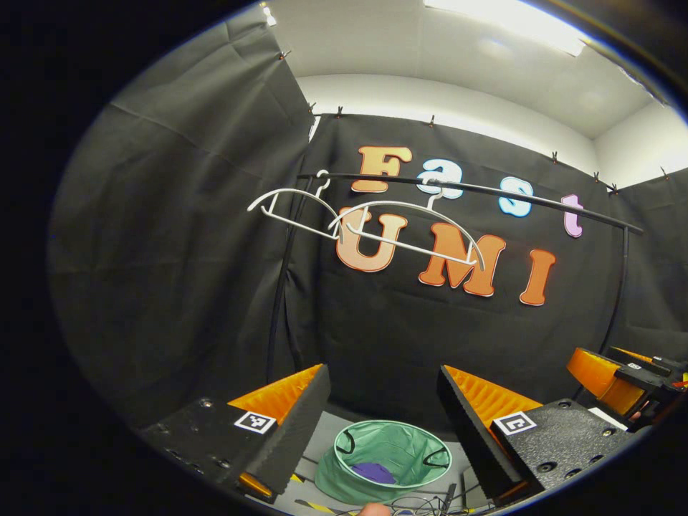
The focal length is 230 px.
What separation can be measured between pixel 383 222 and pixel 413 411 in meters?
1.14

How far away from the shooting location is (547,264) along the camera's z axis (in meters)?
0.74

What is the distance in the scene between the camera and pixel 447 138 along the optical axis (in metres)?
0.96

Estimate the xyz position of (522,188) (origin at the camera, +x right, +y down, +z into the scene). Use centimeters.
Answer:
(84.6, -40.1, 81.3)

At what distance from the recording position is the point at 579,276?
653 millimetres

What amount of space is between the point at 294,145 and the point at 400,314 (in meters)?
1.09

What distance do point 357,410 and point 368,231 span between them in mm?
1114

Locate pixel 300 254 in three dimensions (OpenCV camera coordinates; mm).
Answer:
(-216, -22, 1121)

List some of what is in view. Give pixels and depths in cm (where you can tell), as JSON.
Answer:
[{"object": "black rail", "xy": [479, 189], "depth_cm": 40.8}, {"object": "green laundry hamper", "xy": [388, 463]}]

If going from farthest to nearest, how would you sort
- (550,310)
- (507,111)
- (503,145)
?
(507,111)
(503,145)
(550,310)

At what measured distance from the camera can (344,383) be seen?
3.469 ft

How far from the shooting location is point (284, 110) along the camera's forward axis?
83.5 cm

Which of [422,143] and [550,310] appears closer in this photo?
[550,310]

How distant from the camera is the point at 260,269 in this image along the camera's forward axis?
998mm

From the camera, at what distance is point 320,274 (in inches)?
44.85

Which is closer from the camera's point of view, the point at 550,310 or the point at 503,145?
the point at 550,310

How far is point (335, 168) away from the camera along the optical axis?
1133 mm

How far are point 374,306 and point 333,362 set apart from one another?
0.43 meters
